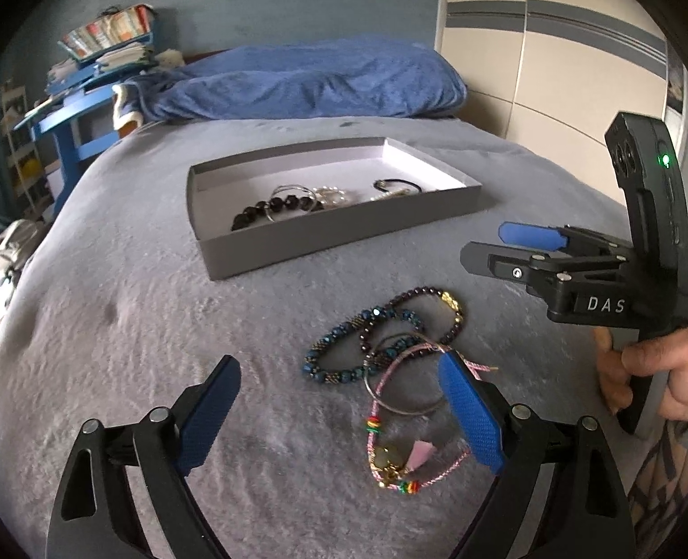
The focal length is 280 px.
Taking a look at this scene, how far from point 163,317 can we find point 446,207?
26.7 centimetres

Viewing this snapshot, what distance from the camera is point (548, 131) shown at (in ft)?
3.252

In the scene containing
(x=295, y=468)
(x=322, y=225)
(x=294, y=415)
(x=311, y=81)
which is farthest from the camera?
(x=311, y=81)

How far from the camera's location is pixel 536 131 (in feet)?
3.493

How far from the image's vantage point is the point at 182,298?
0.556 ft

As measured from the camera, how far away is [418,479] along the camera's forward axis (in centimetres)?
9.4

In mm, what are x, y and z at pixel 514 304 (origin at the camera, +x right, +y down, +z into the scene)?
(131, 19, 182)

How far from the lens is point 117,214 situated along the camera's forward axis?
248mm

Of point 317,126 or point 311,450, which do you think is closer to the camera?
point 311,450

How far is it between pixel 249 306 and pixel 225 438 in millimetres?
87

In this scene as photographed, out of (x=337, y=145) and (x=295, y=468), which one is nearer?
(x=295, y=468)

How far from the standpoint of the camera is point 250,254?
0.182 meters

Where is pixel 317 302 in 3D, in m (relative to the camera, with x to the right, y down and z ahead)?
(-0.017, 0.014, 0.176)

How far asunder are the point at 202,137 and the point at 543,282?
712 mm

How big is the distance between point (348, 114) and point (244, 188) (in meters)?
0.762

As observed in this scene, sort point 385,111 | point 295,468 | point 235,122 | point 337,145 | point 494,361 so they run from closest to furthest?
point 295,468 → point 494,361 → point 337,145 → point 235,122 → point 385,111

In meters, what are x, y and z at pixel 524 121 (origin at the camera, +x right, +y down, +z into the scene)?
(1.023, -0.899, 1.116)

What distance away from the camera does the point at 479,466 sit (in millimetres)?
96

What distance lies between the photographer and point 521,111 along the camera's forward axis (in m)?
1.106

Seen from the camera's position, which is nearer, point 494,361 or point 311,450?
point 311,450

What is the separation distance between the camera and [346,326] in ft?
0.519

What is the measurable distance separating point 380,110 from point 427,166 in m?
0.727

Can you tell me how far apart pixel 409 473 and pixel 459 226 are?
23.5cm
